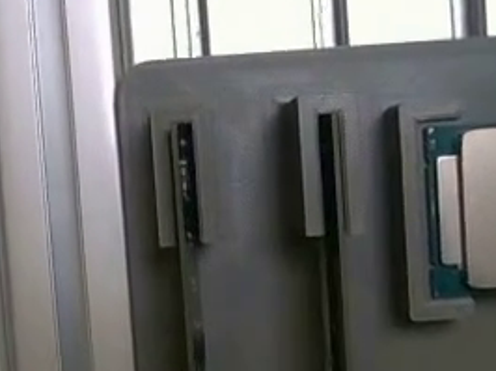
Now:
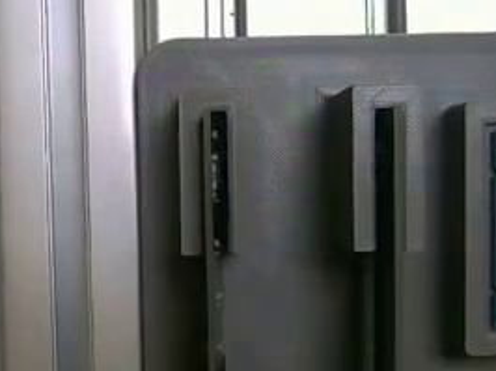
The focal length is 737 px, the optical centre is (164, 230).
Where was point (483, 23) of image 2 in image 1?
[416, 33]
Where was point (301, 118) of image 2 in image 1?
[259, 124]
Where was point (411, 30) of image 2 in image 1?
[351, 42]
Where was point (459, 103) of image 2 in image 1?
[394, 104]
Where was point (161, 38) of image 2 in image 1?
[135, 61]
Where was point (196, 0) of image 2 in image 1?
[165, 25]
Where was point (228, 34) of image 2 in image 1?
[194, 53]
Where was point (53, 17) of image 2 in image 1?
[41, 47]
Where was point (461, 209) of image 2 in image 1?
[401, 196]
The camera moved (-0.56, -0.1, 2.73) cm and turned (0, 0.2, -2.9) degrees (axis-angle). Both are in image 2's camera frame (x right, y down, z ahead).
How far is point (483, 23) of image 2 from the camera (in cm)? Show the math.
Same point in image 1: (416, 33)
Lens distortion: small
Corrected for the turn = (416, 33) rotated by (0, -0.2, 2.9) degrees = (423, 46)
Parallax in x = 423 − 483 = -60 px
Pixels from centre = 423 − 164 = 259 px
Depth = (focal length × move right − pixels from centre × move ahead) ÷ parallax = (737 × (-0.56) − 259 × 2.73) ÷ (-60) = (-412.72 − 707.07) ÷ (-60) = -1119.79 ÷ (-60) = 18.7 cm
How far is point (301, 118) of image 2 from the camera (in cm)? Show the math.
Same point in image 1: (259, 124)
Lens distortion: small
Corrected for the turn = (259, 124) rotated by (0, -0.2, 2.9) degrees = (262, 129)
Parallax in x = 262 − 301 = -39 px
Pixels from centre = 262 − 164 = 98 px
Depth = (focal length × move right − pixels from centre × move ahead) ÷ parallax = (737 × (-0.56) − 98 × 2.73) ÷ (-39) = (-412.72 − 267.54) ÷ (-39) = -680.26 ÷ (-39) = 17.4 cm
